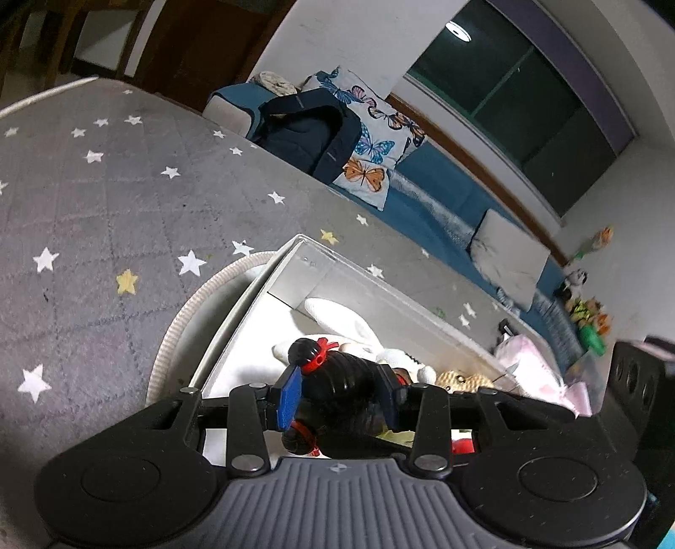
**Question:** From the viewpoint of this shot, is pixel column 414, row 349 under 40 cm away? (yes/no)
**Answer:** yes

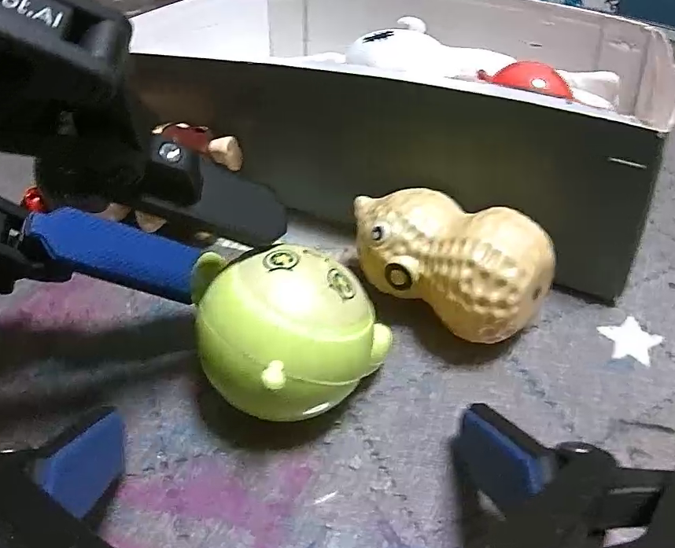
**Question:** From the viewpoint of this shot, is pixel column 4, row 416 under 37 cm away? (yes/no)
**Answer:** yes

